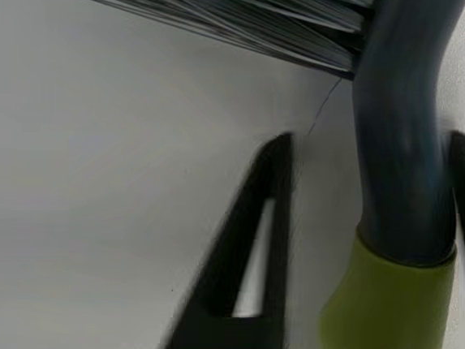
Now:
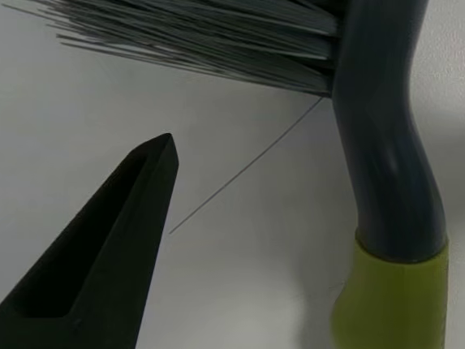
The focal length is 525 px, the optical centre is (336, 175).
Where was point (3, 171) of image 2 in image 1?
out of view
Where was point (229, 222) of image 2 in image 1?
[183, 220]
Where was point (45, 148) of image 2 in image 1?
out of view
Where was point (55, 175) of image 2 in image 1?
out of view
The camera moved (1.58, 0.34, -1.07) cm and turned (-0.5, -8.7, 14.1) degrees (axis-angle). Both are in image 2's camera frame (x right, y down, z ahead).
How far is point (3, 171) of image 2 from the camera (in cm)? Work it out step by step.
In image 1: out of view, so can't triangulate
Estimated depth ~ 14.9 cm
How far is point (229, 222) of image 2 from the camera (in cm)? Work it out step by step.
In image 1: (183, 220)
Lens distortion: small
With the camera's turn undone = (183, 220) rotated by (0.5, 8.7, -14.1) degrees = (280, 239)
Parallax in x = 280 - 229 = 51 px
Pixels from centre = 280 - 336 = -56 px
Depth = (focal length * move right - pixels from centre * move ahead) / parallax = (525 * 1.58 - (-56) * (-1.07)) / 51 = (829.5 - 59.92) / 51 = 769.58 / 51 = 15.1 cm
